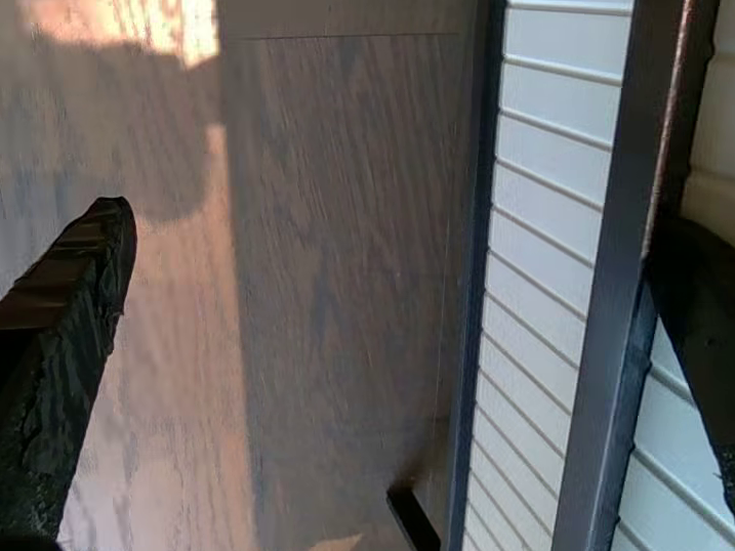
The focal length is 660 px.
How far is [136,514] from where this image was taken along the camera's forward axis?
439 mm

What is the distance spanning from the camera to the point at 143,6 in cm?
32.0

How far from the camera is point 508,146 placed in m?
0.28

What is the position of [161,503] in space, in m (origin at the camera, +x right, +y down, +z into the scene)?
(-0.140, 0.154, 0.442)

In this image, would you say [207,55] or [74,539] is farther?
[74,539]

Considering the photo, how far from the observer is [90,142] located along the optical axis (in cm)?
33.7

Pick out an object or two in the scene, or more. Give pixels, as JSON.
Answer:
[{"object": "dark bar handle", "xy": [639, 200]}]

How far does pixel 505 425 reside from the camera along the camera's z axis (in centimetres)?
30.9

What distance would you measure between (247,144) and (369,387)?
192mm

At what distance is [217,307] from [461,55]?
20.9cm

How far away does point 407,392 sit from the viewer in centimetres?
47.7

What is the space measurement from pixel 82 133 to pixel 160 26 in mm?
69

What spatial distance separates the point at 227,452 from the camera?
17.47 inches

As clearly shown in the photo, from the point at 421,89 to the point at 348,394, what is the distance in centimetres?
20.9

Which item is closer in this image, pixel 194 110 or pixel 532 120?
pixel 532 120

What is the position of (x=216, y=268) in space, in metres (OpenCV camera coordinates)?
(-0.090, -0.004, 0.389)

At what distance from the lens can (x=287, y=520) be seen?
48.7 cm
